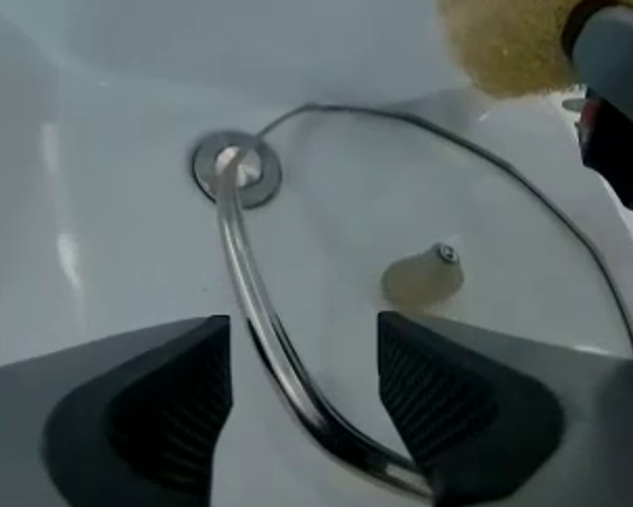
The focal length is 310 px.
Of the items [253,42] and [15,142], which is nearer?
[15,142]

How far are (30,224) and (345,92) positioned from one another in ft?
0.826

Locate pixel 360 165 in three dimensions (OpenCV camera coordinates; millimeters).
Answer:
(38, -75, 262)

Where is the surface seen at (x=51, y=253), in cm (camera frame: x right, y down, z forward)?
(-13.2, 0.8, 13.3)

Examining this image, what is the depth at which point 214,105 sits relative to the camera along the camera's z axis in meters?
0.211

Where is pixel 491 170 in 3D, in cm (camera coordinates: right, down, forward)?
(19.6, -8.4, 31.5)

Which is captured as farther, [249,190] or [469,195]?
[469,195]

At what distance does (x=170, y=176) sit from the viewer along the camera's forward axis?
0.182 metres

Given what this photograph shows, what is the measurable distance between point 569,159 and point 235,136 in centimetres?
32.4

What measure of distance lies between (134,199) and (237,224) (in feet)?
0.210

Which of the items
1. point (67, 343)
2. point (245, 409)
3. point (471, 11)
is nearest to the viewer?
point (471, 11)

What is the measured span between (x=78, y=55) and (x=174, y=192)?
123 mm

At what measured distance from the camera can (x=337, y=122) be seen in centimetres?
26.5

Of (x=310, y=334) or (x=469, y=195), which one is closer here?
(x=310, y=334)

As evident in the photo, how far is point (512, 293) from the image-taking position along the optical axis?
0.284 m

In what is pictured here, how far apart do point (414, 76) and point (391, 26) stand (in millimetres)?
62

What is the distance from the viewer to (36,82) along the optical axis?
139 millimetres

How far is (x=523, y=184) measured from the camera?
0.298 m

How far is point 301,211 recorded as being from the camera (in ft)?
0.733

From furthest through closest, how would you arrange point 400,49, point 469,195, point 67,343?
point 469,195 > point 400,49 > point 67,343

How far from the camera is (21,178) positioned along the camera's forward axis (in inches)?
5.09

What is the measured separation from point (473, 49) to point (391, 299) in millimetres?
172

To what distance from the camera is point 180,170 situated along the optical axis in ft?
0.612
